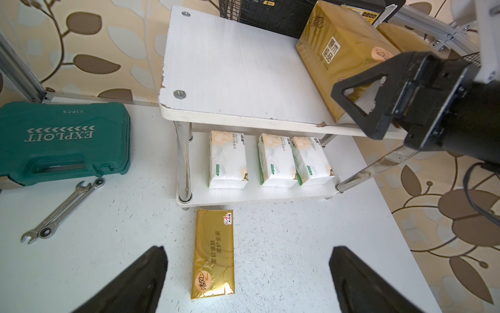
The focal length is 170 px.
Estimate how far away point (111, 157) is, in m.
0.40
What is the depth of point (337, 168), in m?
0.69
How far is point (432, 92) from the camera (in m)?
0.15
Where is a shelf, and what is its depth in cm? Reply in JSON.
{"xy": [230, 68], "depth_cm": 22.2}
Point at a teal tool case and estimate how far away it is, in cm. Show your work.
Position in the image: (62, 141)
Opposite edges: (65, 104), (65, 179)
Span in the image = 179 - 104 = 75 px
Real span ~ 18.0 cm
Distance = focal length * real span / span in the image = 170 * 18.0 / 75 = 40.8 cm
